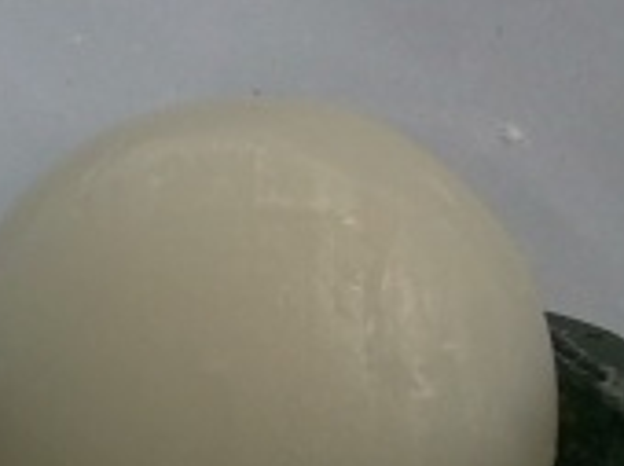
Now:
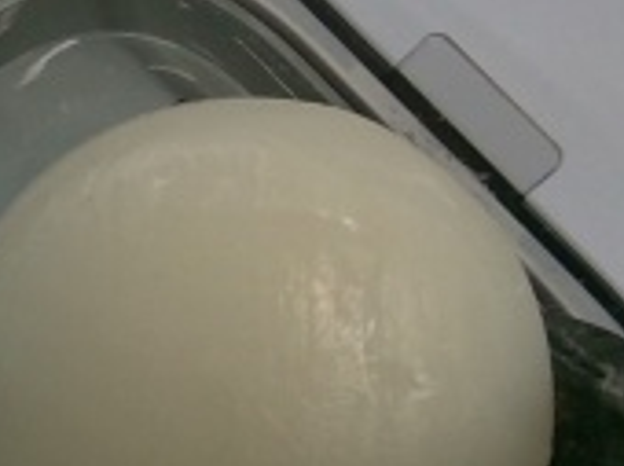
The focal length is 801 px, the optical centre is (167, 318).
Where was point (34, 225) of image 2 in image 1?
moved
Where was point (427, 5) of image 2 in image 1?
out of view
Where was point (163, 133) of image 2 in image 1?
moved
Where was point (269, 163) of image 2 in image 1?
moved
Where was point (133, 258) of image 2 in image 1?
moved
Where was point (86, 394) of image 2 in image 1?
moved
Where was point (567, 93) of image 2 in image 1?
out of view
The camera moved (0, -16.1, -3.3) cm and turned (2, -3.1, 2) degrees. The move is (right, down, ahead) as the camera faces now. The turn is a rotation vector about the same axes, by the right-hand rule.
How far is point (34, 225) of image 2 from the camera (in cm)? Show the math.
Match in image 1: it moved, so can't triangulate
Estimated depth ≈ 7.5 cm
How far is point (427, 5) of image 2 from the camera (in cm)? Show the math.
Match in image 1: out of view, so can't triangulate
Estimated depth ≈ 15.2 cm
